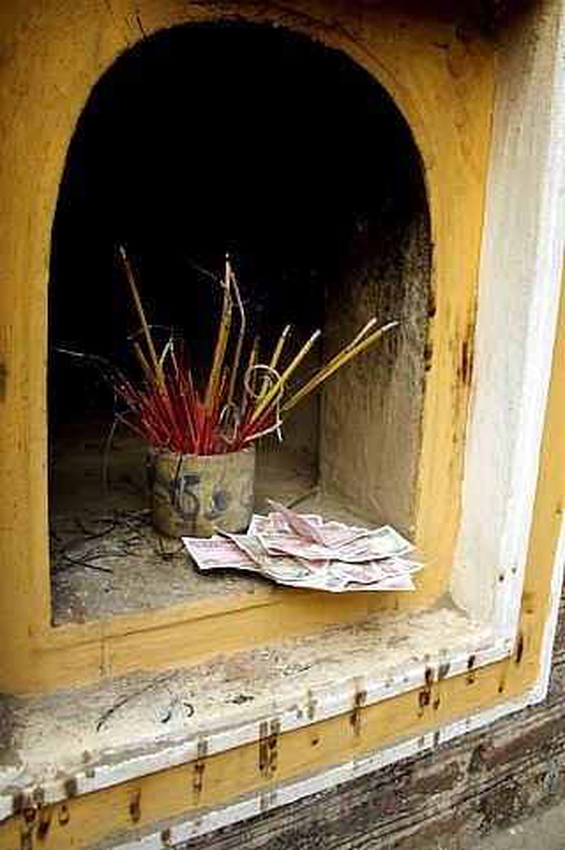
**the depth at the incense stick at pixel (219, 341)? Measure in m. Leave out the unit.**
1.31

